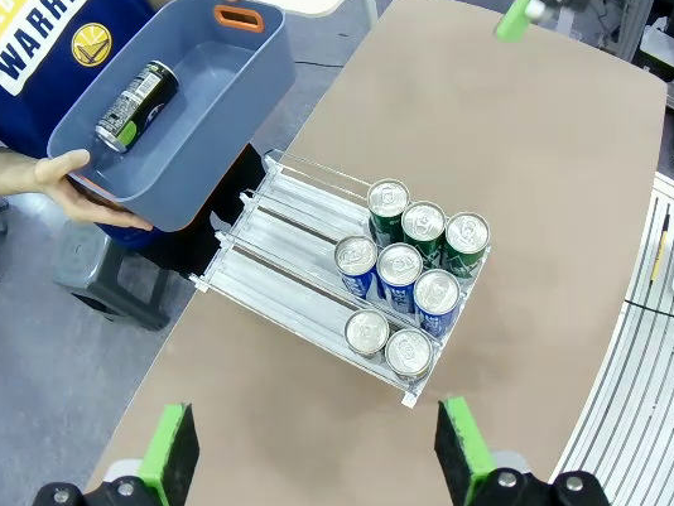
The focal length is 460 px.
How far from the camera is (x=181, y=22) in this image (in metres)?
0.533

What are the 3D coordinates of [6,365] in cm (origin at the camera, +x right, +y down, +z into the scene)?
(-158.4, 53.1, 172.7)

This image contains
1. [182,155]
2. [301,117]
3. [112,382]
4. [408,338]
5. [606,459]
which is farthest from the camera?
[301,117]

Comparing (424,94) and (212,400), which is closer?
(212,400)

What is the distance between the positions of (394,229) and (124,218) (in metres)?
0.324

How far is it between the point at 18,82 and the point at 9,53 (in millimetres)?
41

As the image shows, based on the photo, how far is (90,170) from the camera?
0.498 m

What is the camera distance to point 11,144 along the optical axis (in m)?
0.528

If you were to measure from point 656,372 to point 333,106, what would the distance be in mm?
749

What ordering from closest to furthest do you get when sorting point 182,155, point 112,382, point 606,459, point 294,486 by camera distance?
point 182,155, point 294,486, point 606,459, point 112,382

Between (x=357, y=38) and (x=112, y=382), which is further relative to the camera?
(x=357, y=38)

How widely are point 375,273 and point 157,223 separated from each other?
25.4 centimetres

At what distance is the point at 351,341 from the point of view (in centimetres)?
50.3

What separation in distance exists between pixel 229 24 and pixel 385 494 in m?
0.655

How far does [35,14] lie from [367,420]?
2.245ft

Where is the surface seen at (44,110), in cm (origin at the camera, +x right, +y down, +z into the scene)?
(-38.3, -19.3, 49.2)

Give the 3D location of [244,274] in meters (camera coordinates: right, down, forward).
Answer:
(-0.143, 0.033, 0.689)

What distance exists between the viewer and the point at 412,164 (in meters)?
0.711

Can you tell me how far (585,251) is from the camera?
0.611 m

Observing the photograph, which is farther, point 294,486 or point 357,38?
point 357,38

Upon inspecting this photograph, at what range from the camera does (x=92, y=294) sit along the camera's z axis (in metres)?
1.351

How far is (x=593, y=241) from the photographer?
0.614m

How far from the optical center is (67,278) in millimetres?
1340
